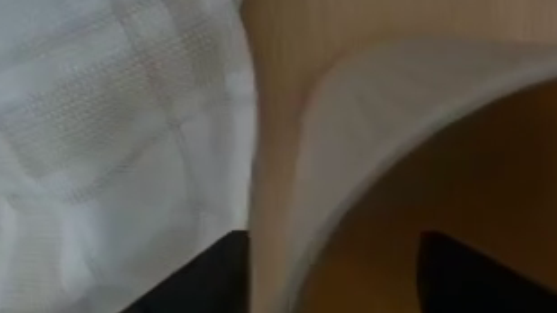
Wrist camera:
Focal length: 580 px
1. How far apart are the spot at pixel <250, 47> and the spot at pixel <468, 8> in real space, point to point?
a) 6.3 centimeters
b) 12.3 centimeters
a
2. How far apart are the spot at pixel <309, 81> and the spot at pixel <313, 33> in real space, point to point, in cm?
1.4 centimeters
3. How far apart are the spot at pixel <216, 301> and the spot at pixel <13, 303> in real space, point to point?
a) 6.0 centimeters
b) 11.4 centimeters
b
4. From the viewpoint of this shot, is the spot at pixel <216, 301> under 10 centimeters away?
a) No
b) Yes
b
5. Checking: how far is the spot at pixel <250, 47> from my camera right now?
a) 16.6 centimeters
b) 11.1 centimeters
a
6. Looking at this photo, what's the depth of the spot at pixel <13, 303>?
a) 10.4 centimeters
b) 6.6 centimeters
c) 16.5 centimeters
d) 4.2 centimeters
c
